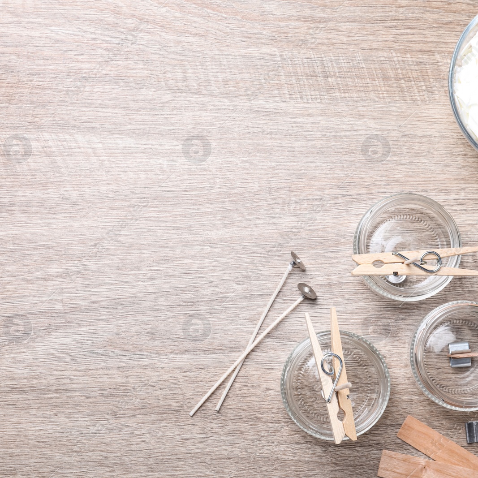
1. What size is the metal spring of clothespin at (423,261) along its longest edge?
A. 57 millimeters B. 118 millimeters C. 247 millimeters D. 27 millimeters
D.
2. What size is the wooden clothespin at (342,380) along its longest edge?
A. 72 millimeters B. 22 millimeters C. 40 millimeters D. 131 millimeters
A.
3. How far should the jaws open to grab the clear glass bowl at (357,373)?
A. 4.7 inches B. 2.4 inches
B.
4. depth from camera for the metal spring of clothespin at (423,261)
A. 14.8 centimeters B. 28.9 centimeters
B.
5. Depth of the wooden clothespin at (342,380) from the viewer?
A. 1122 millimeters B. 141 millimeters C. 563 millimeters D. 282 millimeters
D.
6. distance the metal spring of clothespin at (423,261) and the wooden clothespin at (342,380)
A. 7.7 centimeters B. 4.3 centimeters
A.
